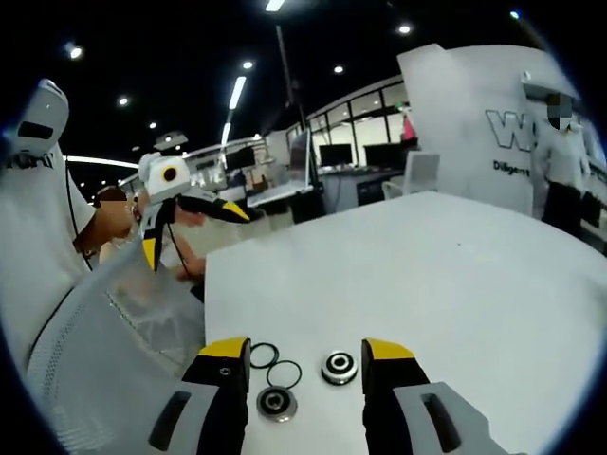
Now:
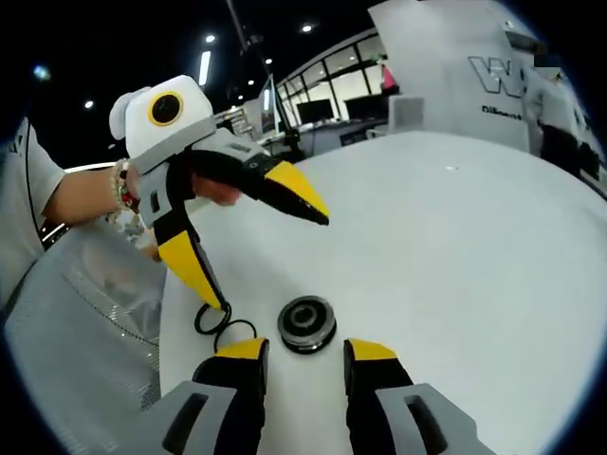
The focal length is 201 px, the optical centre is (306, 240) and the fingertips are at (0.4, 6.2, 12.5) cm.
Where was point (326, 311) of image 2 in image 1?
[353, 359]
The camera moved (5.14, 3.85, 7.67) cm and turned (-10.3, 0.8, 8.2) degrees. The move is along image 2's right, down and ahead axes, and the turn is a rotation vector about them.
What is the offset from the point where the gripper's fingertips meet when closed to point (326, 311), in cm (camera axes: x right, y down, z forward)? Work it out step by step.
In image 1: (353, 359)
Lens distortion: too large to triangulate
Depth: about 13.3 cm
Right of the camera: about 1.4 cm
Down from the camera: about 4.9 cm
Offset = (right, down, depth) - fingertips = (1.4, 4.9, 13.3) - (0.4, 6.2, 12.5) = (1.0, -1.3, 0.8) cm
Between the fingers? maybe
